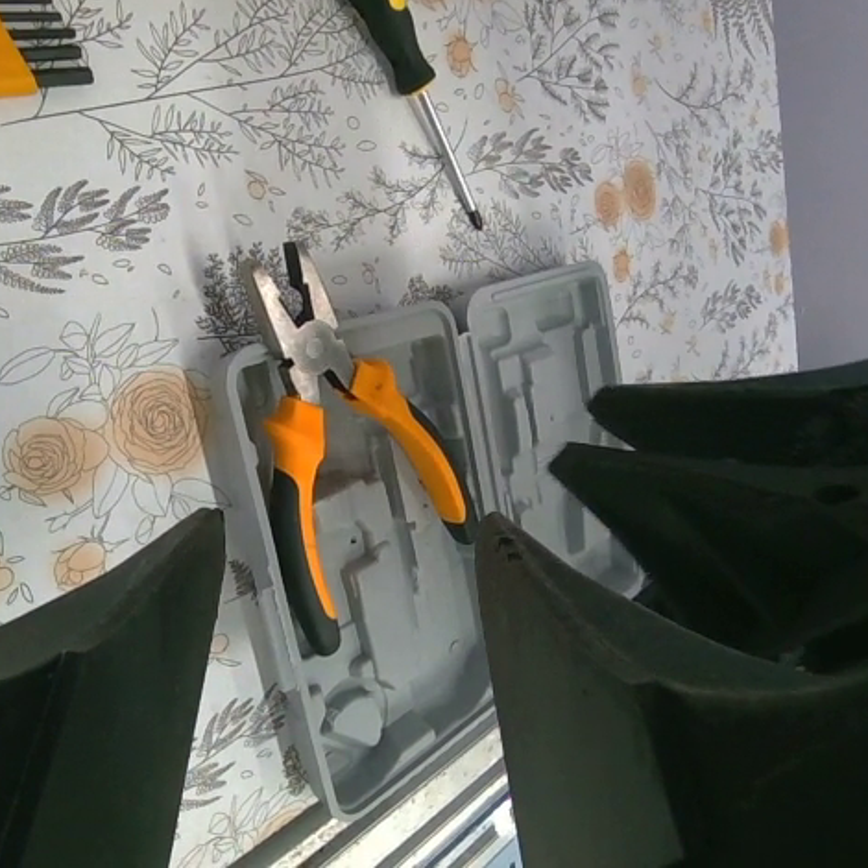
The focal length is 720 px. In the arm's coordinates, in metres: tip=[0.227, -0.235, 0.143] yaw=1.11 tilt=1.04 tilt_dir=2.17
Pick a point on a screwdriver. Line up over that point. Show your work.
Screwdriver: pixel (383, 8)
Spot straight below the gripper: (107, 480)
Offset right in the picture ≈ 0.109 m
Offset up in the picture ≈ 0.194 m
Picture right, in the arm's axes = (cos(yaw), sin(yaw)) = (cos(1.11), sin(1.11)) = (0.445, 0.896)
Picture up, in the arm's axes = (-sin(yaw), cos(yaw)) = (-0.896, 0.445)
Move = offset right * picture right + offset up * picture up = 0.109 * (0.445, 0.896) + 0.194 * (-0.896, 0.445) = (-0.125, 0.184) m
New position = tip + move = (0.227, -0.235) + (-0.125, 0.184) = (0.102, -0.051) m
Length of the move = sqrt((-0.125)^2 + 0.184^2) = 0.222 m
Already lined up (within 0.02 m)? 0.222 >= 0.02, so no
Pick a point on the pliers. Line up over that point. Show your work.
Pliers: pixel (305, 340)
Spot straight below the gripper: (107, 480)
Offset right in the picture ≈ 0.062 m
Offset up in the picture ≈ 0.050 m
Picture right, in the arm's axes = (cos(yaw), sin(yaw)) = (cos(1.11), sin(1.11)) = (0.445, 0.896)
Picture up, in the arm's axes = (-sin(yaw), cos(yaw)) = (-0.896, 0.445)
Move = offset right * picture right + offset up * picture up = 0.062 * (0.445, 0.896) + 0.050 * (-0.896, 0.445) = (-0.017, 0.078) m
New position = tip + move = (0.227, -0.235) + (-0.017, 0.078) = (0.210, -0.157) m
Length of the move = sqrt((-0.017)^2 + 0.078^2) = 0.080 m
Already lined up (within 0.02 m)? 0.080 >= 0.02, so no
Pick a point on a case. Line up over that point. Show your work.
Case: pixel (383, 710)
Spot straight below the gripper: (107, 480)
Offset right in the picture ≈ 0.120 m
Offset up in the picture ≈ -0.110 m
Picture right, in the arm's axes = (cos(yaw), sin(yaw)) = (cos(1.11), sin(1.11)) = (0.445, 0.896)
Picture up, in the arm's axes = (-sin(yaw), cos(yaw)) = (-0.896, 0.445)
Move = offset right * picture right + offset up * picture up = 0.120 * (0.445, 0.896) + (-0.110) * (-0.896, 0.445) = (0.152, 0.059) m
New position = tip + move = (0.227, -0.235) + (0.152, 0.059) = (0.379, -0.176) m
Length of the move = sqrt(0.152^2 + 0.059^2) = 0.163 m
Already lined up (within 0.02 m)? 0.163 >= 0.02, so no
